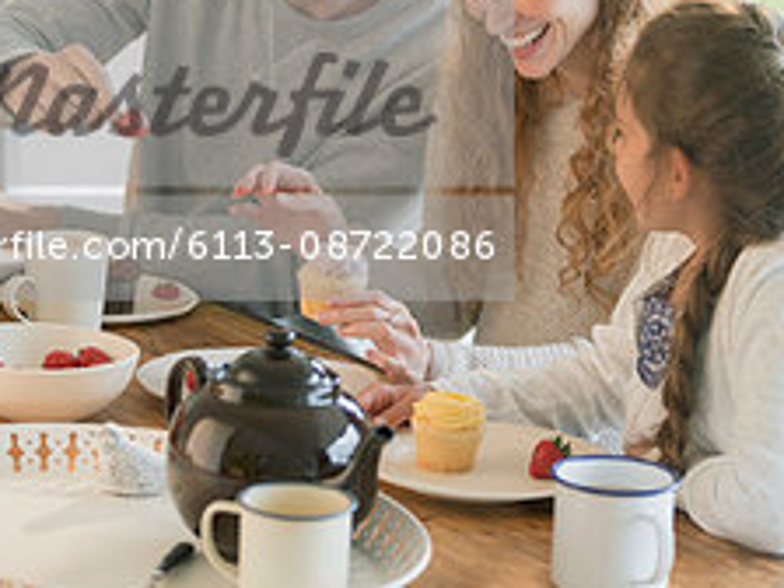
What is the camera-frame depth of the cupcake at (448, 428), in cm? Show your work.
Edges: (448, 393), (448, 475)
True size across the view ~ 5.8 cm
Size in pixels = 475 - 393 = 82 px
Focal length ~ 3090 px
Depth = focal length * true size / size in pixels = 3090 * 5.8 / 82 = 218.6 cm
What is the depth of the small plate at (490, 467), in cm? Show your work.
Edges: (381, 482), (551, 483)
True size across the view ~ 11.9 cm
Size in pixels = sqrt((551 - 381)**2 + (483 - 482)**2) = 170 px
Depth = focal length * true size / size in pixels = 3090 * 11.9 / 170 = 216.3 cm
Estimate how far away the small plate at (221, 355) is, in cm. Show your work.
Edges: (136, 375), (368, 369)
True size across the view ~ 17.9 cm
Size in pixels = sqrt((368 - 136)**2 + (375 - 369)**2) = 232 px
Depth = focal length * true size / size in pixels = 3090 * 17.9 / 232 = 238.4 cm
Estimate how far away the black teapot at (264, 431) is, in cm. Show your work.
Edges: (166, 431), (389, 431)
True size across the view ~ 13.9 cm
Size in pixels = 389 - 166 = 223 px
Depth = focal length * true size / size in pixels = 3090 * 13.9 / 223 = 192.6 cm
